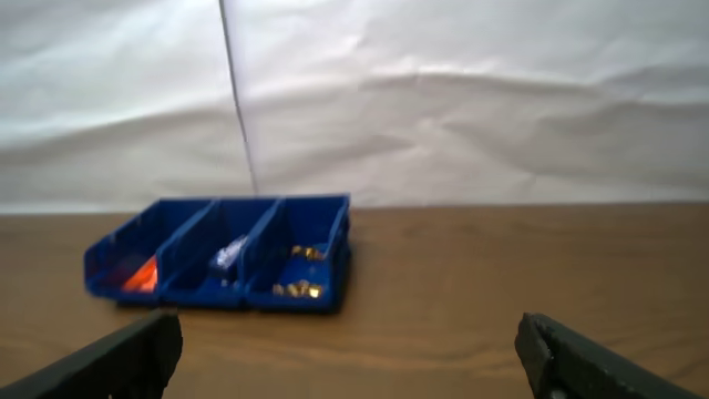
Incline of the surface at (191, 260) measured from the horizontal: 85 degrees
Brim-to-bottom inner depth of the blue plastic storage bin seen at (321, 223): 8 cm
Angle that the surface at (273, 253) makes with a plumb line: 2 degrees
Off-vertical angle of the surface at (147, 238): 3 degrees
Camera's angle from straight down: 66 degrees
